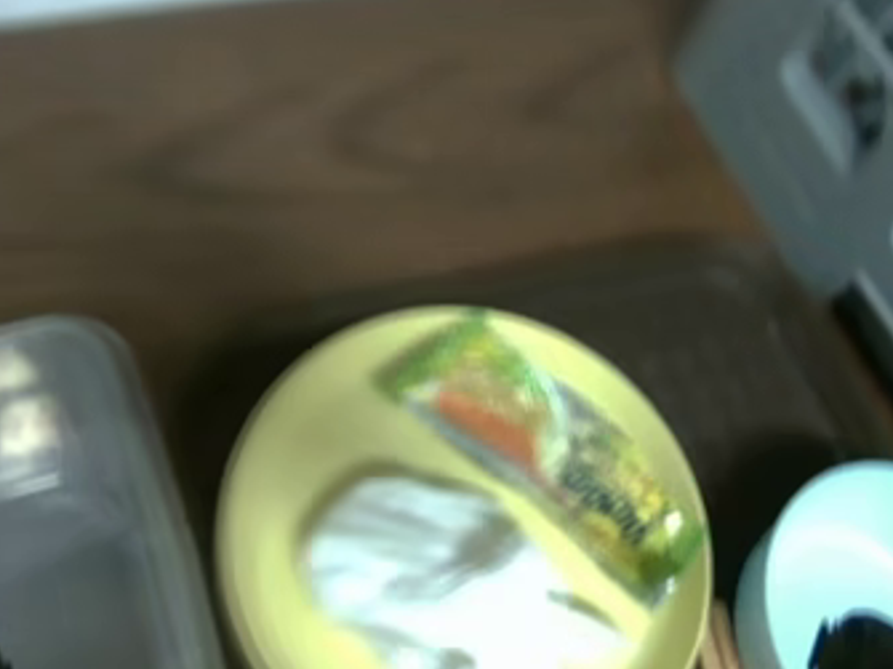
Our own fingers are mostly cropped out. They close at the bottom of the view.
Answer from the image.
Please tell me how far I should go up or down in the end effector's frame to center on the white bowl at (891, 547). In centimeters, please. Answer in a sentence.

The up/down offset of the white bowl at (891, 547) from the tool axis, in gripper coordinates, is 15.3 centimeters down.

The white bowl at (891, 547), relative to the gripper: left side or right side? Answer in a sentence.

The white bowl at (891, 547) is positioned to the gripper's right.

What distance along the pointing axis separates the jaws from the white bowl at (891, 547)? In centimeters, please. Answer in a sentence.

The along-axis distance from the fingertips to the white bowl at (891, 547) works out to 21.4 centimeters.

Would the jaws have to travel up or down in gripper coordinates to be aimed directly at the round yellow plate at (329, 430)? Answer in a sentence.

For pointing at the round yellow plate at (329, 430), the required vertical shift in the end effector's frame is down.

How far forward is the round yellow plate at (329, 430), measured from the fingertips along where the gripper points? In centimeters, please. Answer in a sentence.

The along-axis distance from the fingertips to the round yellow plate at (329, 430) works out to 23.0 centimeters.

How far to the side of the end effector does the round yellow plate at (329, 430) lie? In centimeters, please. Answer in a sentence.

Compared with the fingertips, the round yellow plate at (329, 430) sits off to the side by 3.0 centimeters to the left.

